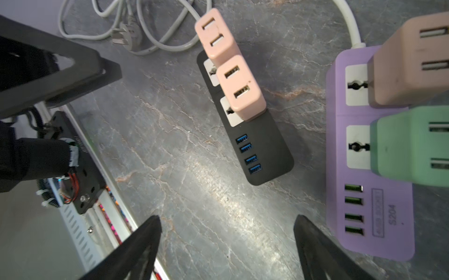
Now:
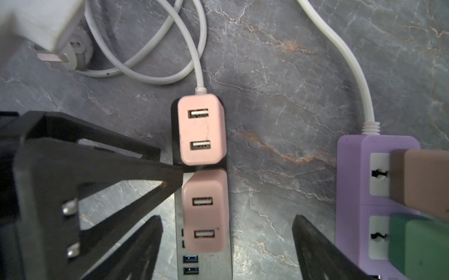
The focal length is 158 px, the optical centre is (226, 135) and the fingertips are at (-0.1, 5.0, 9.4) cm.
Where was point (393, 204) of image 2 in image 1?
[375, 113]
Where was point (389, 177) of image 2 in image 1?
[368, 87]
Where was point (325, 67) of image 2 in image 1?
[311, 10]
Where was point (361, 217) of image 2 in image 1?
[337, 127]
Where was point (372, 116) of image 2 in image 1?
[358, 39]
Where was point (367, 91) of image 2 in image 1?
[352, 17]
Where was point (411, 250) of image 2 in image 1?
[381, 144]
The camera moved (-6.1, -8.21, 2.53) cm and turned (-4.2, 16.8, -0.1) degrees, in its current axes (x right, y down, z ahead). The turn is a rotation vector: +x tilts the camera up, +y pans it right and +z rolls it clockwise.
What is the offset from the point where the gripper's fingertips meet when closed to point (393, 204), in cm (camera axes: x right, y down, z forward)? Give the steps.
In image 1: (375, 113)
Lens distortion: small
Corrected for the turn = (375, 113) rotated by (4.2, -16.8, 0.1) degrees = (306, 106)
Disparity in y = 106 - 204 = -98 px
Pixels from centre = 106 - 135 = -29 px
Depth = (focal length · move down - pixels from centre · move ahead) / disparity = (158 · (-8.21) - (-29) · 2.53) / (-98) = (-1297.18 - (-73.37)) / (-98) = -1223.81 / (-98) = 12.5 cm
Right of the camera ≈ 13.2 cm
Down from the camera ≈ 5.2 cm
Offset = (right, down, depth) - fingertips = (13.2, 5.2, 12.5) - (-0.1, 5.0, 9.4) = (13.3, 0.2, 3.1) cm
Between the fingers? no
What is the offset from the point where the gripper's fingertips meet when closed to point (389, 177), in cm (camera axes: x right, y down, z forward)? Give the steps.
In image 1: (368, 87)
Lens distortion: small
Corrected for the turn = (368, 87) rotated by (4.2, -16.8, 0.1) degrees = (302, 84)
Disparity in y = 84 - 177 = -93 px
Pixels from centre = 84 - 135 = -51 px
Depth = (focal length · move down - pixels from centre · move ahead) / disparity = (158 · (-8.21) - (-51) · 2.53) / (-93) = (-1297.18 - (-129.03)) / (-93) = -1168.15 / (-93) = 12.6 cm
Right of the camera ≈ 13.1 cm
Down from the camera ≈ 3.2 cm
Offset = (right, down, depth) - fingertips = (13.1, 3.2, 12.6) - (-0.1, 5.0, 9.4) = (13.2, -1.8, 3.2) cm
Between the fingers? no
